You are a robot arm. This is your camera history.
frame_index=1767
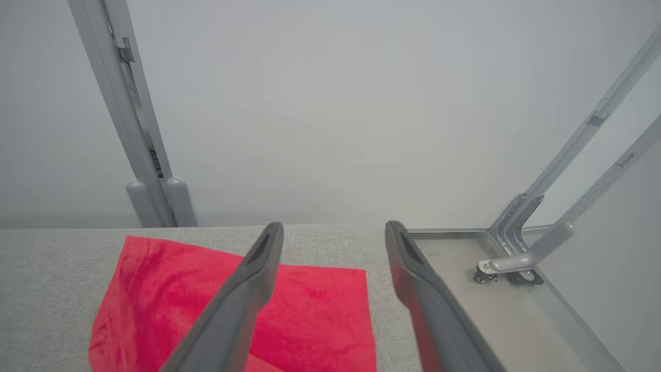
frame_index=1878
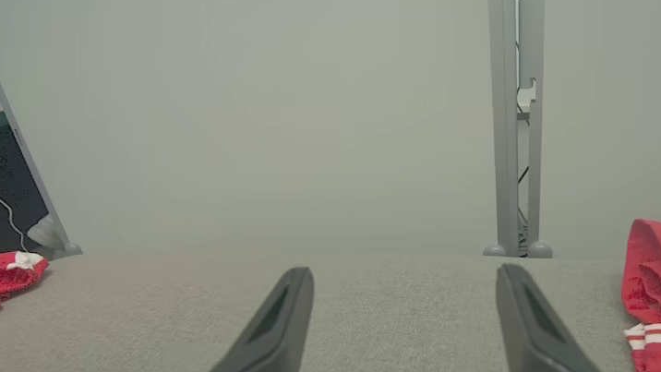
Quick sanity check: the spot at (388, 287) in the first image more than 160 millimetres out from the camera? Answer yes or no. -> Yes.
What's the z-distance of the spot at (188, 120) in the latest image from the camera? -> From the lens, the spot at (188, 120) in the latest image is about 881 millimetres away.
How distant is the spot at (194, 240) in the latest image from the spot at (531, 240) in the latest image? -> Taking depth into account, the spot at (531, 240) in the latest image and the spot at (194, 240) in the latest image are 663 millimetres apart.
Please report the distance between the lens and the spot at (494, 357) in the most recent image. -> From where the picture was taken, the spot at (494, 357) in the most recent image is about 278 millimetres away.
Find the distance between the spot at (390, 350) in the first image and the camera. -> The distance between the lens and the spot at (390, 350) in the first image is 220 millimetres.
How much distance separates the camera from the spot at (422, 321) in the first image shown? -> The z-distance from the camera to the spot at (422, 321) in the first image shown is 68 millimetres.
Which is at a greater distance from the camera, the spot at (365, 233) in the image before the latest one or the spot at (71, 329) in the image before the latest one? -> Of the pair the spot at (365, 233) in the image before the latest one and the spot at (71, 329) in the image before the latest one, the one farther out is the spot at (365, 233) in the image before the latest one.
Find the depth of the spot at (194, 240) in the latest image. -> The spot at (194, 240) in the latest image is at a depth of 978 millimetres.
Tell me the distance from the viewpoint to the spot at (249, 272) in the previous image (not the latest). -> The distance from the camera to the spot at (249, 272) in the previous image (not the latest) is 78 millimetres.
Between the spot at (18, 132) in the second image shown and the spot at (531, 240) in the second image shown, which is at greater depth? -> Seen from the camera, of the spot at (18, 132) in the second image shown and the spot at (531, 240) in the second image shown the further one is the spot at (18, 132) in the second image shown.
